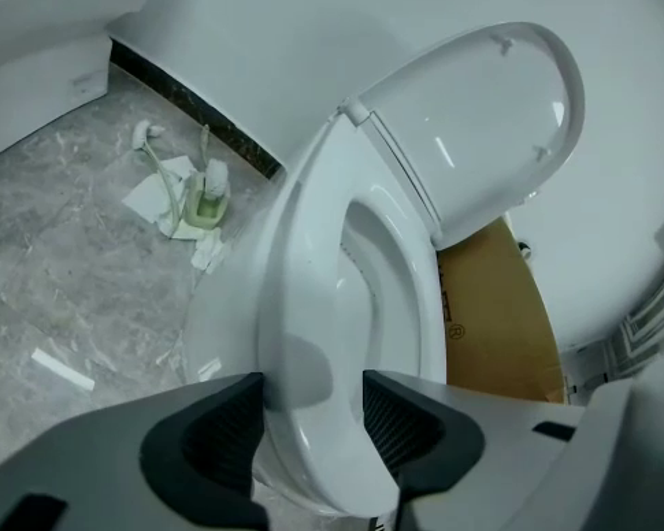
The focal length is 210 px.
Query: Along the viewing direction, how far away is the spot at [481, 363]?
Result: 13.1 in
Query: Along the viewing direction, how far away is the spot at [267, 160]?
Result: 29.0 in
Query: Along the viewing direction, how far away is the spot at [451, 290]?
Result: 17.7 in
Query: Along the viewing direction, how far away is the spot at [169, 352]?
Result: 14.0 in
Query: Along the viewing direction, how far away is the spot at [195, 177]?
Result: 18.0 in
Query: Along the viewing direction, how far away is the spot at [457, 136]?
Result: 14.1 in
